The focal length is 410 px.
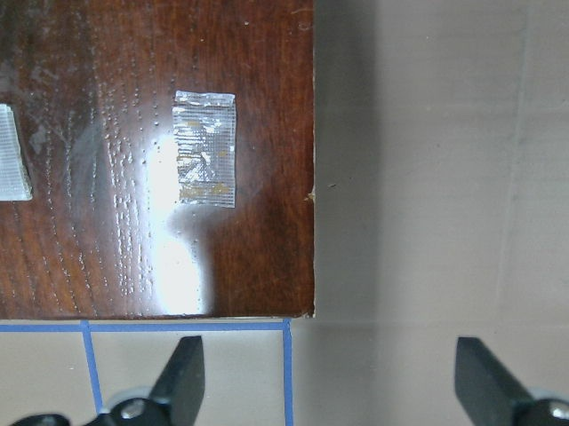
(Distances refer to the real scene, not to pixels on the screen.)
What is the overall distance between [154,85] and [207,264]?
0.326 ft

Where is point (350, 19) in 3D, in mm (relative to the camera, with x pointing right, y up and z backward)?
(59, 182, -384)

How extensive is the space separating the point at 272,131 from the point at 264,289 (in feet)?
0.294

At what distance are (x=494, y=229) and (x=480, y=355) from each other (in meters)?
0.346

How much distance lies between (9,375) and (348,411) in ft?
1.350

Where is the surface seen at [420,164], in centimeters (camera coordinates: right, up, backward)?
(13.6, 5.1, -41.7)

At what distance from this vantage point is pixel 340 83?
1.309ft

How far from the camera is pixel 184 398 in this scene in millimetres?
124

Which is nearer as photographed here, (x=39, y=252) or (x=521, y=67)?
(x=39, y=252)

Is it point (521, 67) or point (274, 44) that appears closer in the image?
point (274, 44)

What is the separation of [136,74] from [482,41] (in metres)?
0.328

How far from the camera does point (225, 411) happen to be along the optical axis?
1.643 feet

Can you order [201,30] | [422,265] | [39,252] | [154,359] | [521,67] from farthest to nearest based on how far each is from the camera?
1. [154,359]
2. [422,265]
3. [521,67]
4. [39,252]
5. [201,30]

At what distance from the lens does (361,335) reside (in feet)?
1.538

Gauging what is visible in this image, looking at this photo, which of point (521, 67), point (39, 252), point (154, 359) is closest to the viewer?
point (39, 252)

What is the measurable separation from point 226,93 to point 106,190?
0.084 meters

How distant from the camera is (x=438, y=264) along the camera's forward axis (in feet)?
1.463

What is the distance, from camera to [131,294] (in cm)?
24.1

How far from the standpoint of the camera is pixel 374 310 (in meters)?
0.460

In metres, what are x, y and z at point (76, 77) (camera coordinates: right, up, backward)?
(-0.107, 0.070, -0.209)

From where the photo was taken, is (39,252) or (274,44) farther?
(39,252)

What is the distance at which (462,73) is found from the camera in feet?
1.293

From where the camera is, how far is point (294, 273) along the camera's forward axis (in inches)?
9.20
